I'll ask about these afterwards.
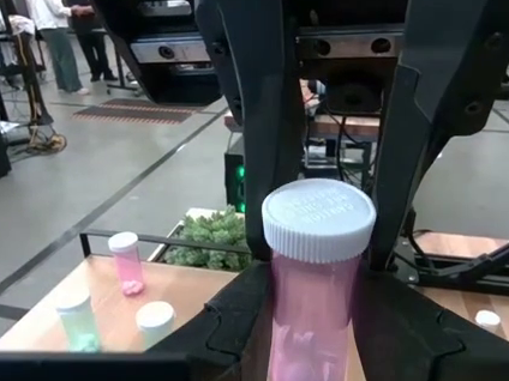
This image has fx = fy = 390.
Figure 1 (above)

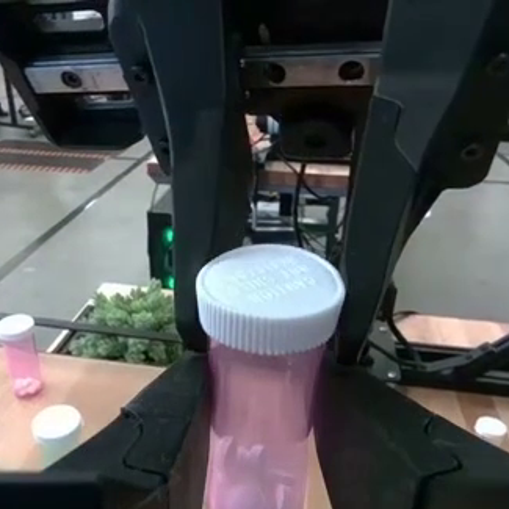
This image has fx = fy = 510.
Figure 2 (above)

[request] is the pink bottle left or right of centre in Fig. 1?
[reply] Left
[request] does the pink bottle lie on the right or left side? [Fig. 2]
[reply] Left
